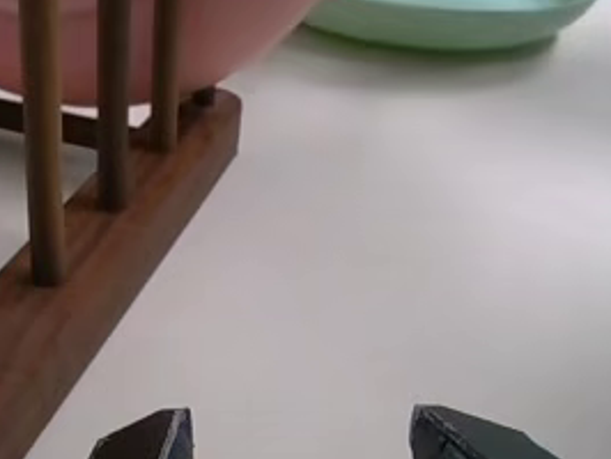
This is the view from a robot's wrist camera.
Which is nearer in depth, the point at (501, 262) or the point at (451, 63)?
The point at (501, 262)
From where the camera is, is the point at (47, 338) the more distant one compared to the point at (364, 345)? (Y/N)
N
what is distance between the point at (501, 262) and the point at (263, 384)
9.7 cm
